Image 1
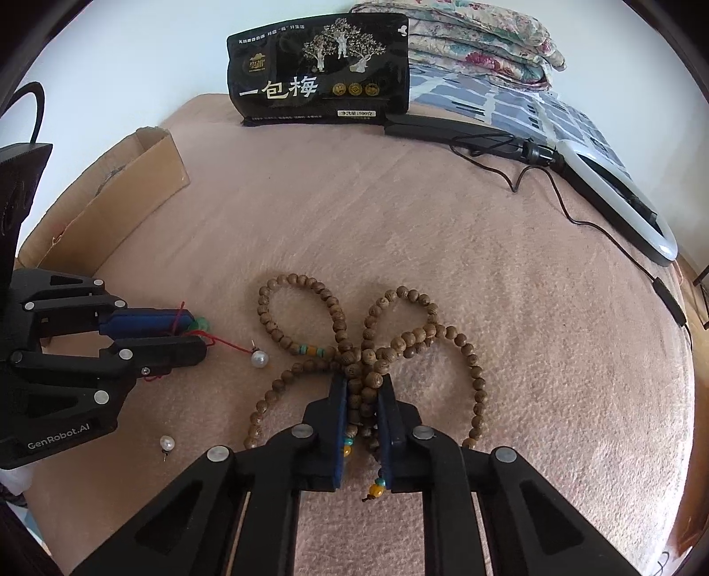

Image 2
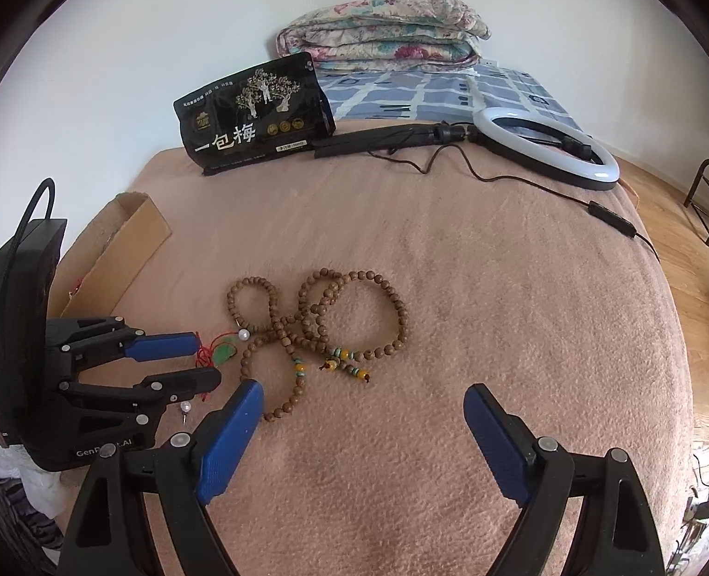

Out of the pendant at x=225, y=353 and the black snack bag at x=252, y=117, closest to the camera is the pendant.
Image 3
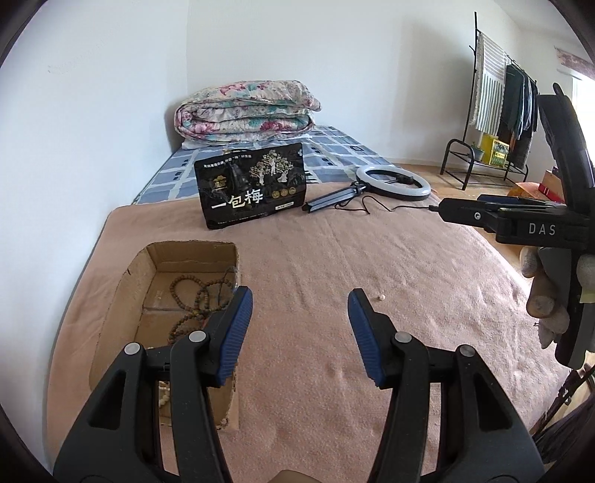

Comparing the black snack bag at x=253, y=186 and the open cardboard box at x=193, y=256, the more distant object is the black snack bag.
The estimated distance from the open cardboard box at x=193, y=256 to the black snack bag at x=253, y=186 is 8 inches.
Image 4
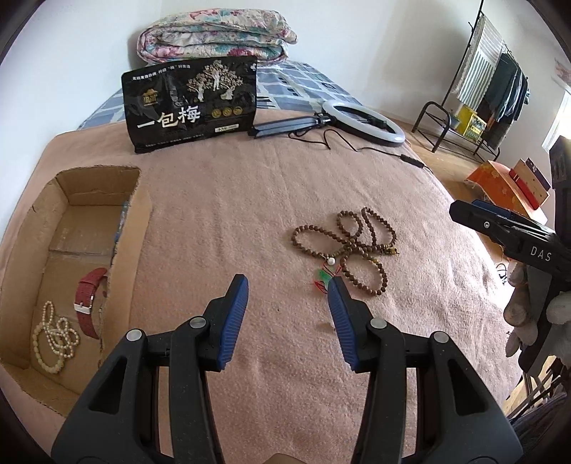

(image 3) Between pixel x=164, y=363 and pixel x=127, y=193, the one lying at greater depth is pixel x=127, y=193.
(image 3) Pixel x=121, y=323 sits 9 inches from the camera.
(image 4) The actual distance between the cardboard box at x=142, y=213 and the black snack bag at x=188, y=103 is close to 8 inches.
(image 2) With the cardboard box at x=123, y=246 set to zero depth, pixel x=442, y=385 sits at -4 inches.
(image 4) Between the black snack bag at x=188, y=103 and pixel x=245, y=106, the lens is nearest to the black snack bag at x=188, y=103.
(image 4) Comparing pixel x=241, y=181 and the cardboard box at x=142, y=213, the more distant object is pixel x=241, y=181.
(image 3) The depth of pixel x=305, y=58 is 48 inches.
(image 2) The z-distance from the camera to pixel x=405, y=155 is 13 inches.
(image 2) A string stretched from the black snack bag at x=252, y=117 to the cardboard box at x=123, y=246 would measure 10 inches.
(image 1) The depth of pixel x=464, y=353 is 5 inches.
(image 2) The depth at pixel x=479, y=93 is 22 inches.
